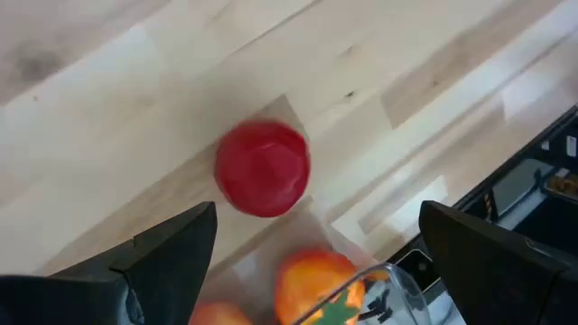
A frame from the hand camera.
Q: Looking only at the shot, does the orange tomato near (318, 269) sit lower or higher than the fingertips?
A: Lower
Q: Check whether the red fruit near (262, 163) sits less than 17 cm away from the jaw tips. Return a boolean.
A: True
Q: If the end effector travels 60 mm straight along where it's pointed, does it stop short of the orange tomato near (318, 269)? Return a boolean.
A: True
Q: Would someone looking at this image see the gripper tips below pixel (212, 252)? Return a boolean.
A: False
